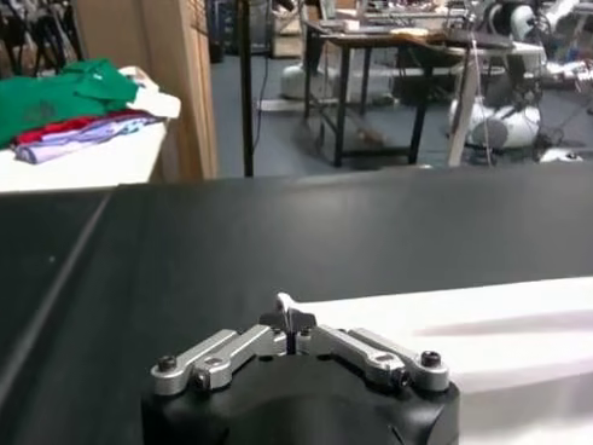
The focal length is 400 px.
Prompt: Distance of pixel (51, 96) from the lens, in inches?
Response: Around 27 in.

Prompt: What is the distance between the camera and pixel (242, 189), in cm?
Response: Around 54 cm.

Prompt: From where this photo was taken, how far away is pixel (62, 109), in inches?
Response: Around 27 in.

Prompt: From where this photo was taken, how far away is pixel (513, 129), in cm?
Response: Around 267 cm.

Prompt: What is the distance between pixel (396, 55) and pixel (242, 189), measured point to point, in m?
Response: Around 3.99 m.

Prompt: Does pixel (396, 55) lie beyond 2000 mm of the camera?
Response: Yes.

